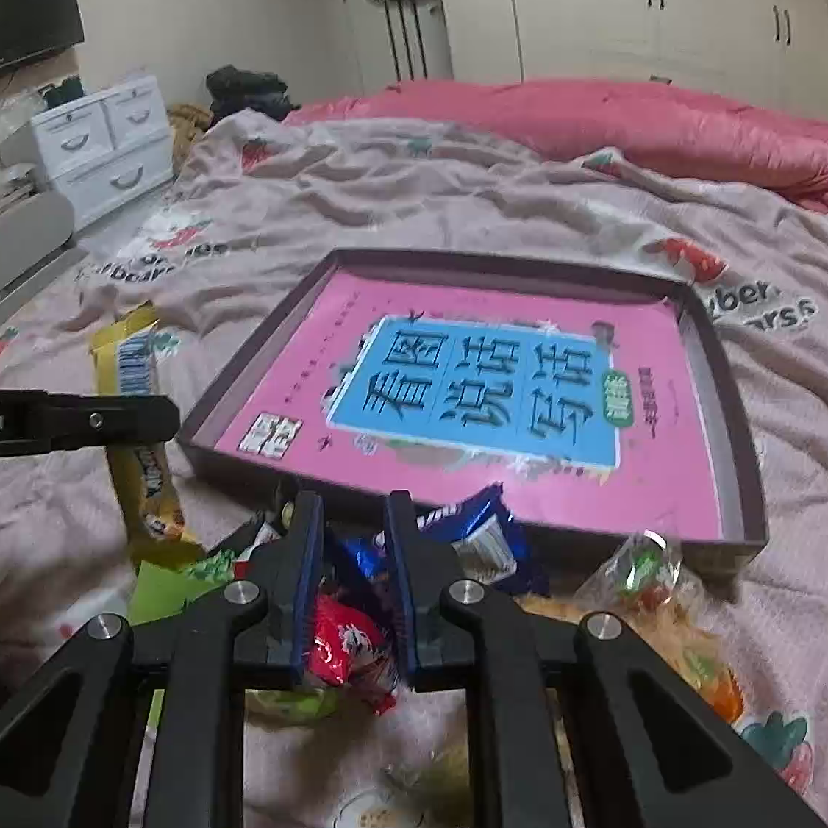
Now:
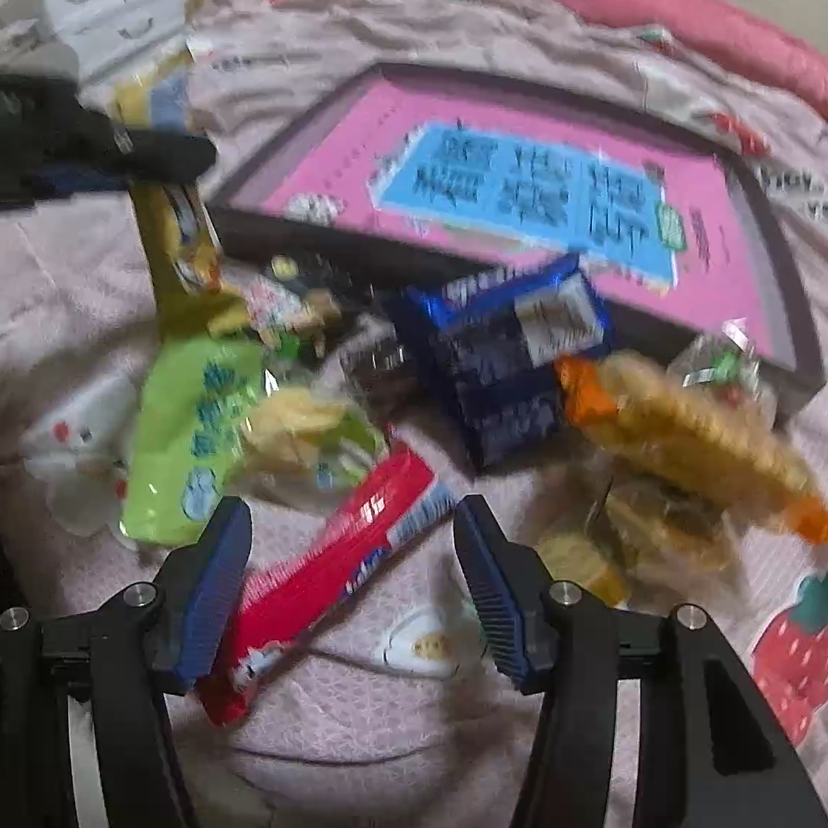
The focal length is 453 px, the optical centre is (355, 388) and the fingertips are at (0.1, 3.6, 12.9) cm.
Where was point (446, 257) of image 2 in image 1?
[379, 497]
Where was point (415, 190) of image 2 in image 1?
[366, 404]
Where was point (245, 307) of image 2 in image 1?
[204, 553]
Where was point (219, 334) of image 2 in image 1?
[187, 574]
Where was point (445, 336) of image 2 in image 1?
[376, 580]
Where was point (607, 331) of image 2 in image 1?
[522, 562]
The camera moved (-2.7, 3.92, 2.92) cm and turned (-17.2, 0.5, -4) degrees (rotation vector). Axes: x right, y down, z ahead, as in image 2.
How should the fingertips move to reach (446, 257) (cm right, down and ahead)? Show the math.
In image 1: (379, 497)
Lens distortion: too large to triangulate
Estimated depth ≈ 16.2 cm
Right of the camera ≈ 3.4 cm
Down from the camera ≈ -4.9 cm
From the fingertips = (right, down, depth) − fingertips = (3.4, -4.9, 16.2) − (0.1, 3.6, 12.9) = (3.3, -8.5, 3.3) cm
Would closing now pinch that exact spot? no
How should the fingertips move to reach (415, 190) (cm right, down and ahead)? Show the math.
In image 1: (366, 404)
Lens distortion: too large to triangulate
Estimated depth ≈ 23.2 cm
Right of the camera ≈ 3.3 cm
Down from the camera ≈ -11.0 cm
From the fingertips = (right, down, depth) − fingertips = (3.3, -11.0, 23.2) − (0.1, 3.6, 12.9) = (3.2, -14.6, 10.3) cm
Would closing now pinch that exact spot? no
